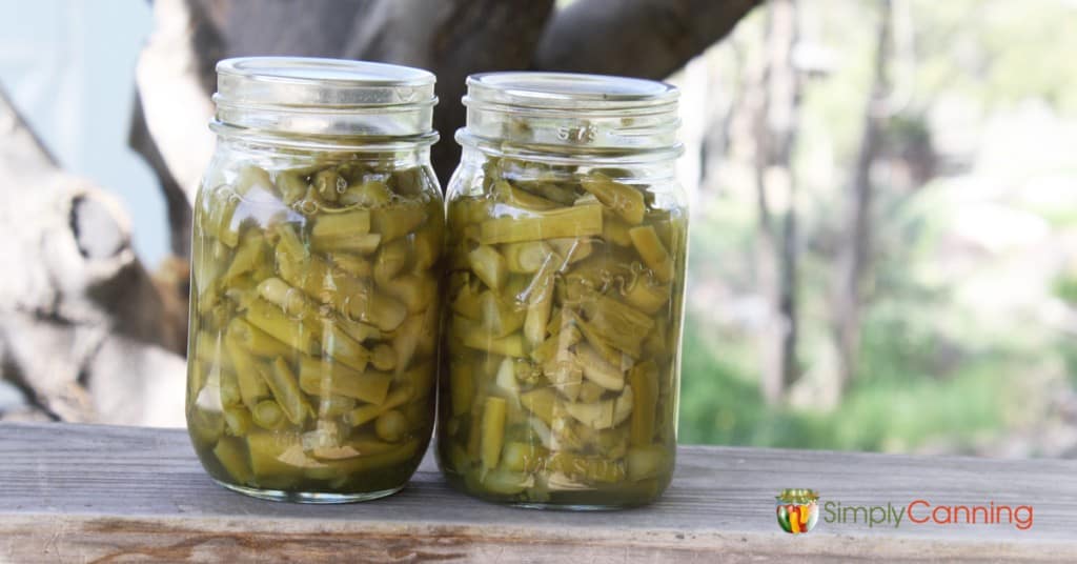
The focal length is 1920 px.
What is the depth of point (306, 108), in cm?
58.6
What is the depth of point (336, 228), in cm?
57.8
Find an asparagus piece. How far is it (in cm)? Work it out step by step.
Pixel: (544, 225)
Edge pixels: (480, 233), (601, 218)
Span in pixels = √((601 − 480)² + (233 − 218)²) = 122 px
Physical span ≈ 3.8 cm
Distance = focal length × physical span ÷ span in pixels = 1920 × 3.8 ÷ 122 = 59.8 cm
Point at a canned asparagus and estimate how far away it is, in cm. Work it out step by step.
Pixel: (313, 302)
Edge pixels: (310, 500), (317, 62)
Span in pixels = √((317 − 310)² + (500 − 62)²) = 438 px
Physical span ≈ 13.4 cm
Distance = focal length × physical span ÷ span in pixels = 1920 × 13.4 ÷ 438 = 58.7 cm
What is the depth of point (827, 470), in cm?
67.0
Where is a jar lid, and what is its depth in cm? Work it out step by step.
Pixel: (325, 96)
Edge pixels: (218, 89), (435, 102)
Span in pixels = √((435 − 218)² + (102 − 89)²) = 217 px
Physical span ≈ 6.7 cm
Distance = focal length × physical span ÷ span in pixels = 1920 × 6.7 ÷ 217 = 59.3 cm
